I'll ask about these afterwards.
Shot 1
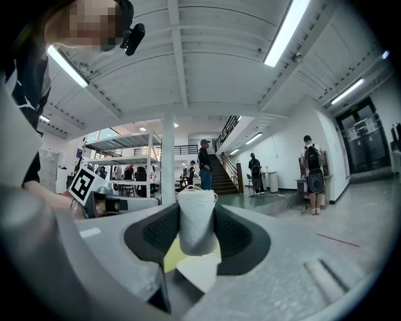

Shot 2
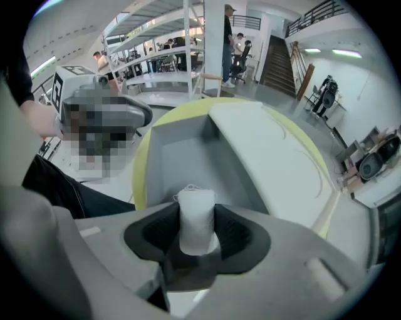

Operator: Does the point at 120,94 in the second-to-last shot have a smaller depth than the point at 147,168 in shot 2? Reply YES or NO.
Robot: NO
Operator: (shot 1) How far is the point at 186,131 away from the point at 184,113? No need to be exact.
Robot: around 16 feet
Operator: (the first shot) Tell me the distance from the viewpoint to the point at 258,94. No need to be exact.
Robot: around 6 feet
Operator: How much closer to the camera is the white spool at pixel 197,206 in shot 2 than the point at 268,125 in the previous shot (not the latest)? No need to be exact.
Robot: 11 feet
